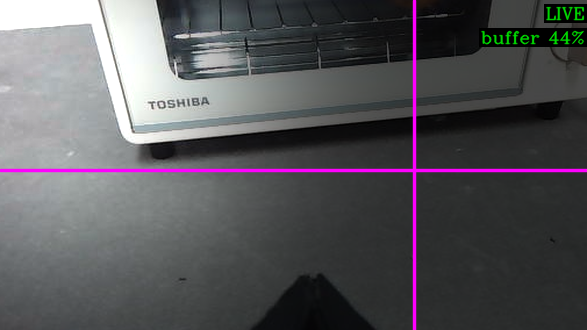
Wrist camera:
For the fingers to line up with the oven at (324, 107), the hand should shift 0.9 cm to the right.
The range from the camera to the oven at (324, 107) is 38.7 cm.
